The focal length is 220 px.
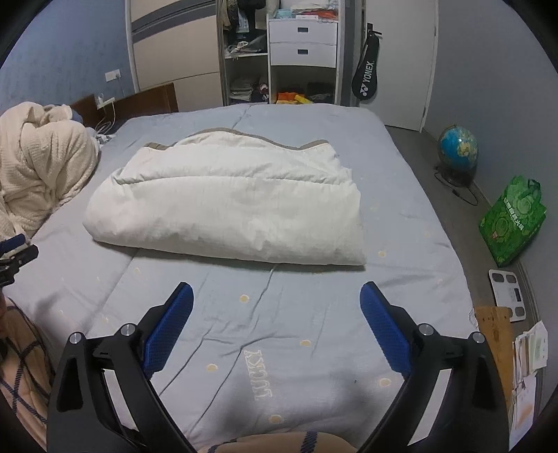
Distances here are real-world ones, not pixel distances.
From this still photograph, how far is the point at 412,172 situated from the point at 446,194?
856 mm

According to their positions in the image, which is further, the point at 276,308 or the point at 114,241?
the point at 114,241

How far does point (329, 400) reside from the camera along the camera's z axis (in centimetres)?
17.6

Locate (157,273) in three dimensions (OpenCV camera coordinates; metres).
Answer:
(-0.198, 0.075, 0.311)

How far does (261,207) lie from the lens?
305mm

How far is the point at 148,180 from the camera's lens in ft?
1.090

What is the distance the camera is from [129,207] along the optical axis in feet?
1.058

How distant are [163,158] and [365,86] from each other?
6.366 ft

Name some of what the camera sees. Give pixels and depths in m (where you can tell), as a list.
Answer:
- green shopping bag (511, 219)
- stitched word LUCKY (263, 375): 0.204 m
- blue globe (457, 146)

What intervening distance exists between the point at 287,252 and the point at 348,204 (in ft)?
0.370

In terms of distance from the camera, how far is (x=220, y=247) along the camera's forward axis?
305 mm

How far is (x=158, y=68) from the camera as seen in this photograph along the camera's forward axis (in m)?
1.256

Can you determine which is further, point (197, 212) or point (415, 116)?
point (415, 116)

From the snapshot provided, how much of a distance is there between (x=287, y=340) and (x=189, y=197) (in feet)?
0.806

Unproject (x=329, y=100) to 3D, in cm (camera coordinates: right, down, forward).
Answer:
(45.3, -111.3, 161.2)

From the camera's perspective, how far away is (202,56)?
1.195 meters

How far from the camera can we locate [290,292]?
288 mm

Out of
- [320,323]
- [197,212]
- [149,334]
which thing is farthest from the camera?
[197,212]
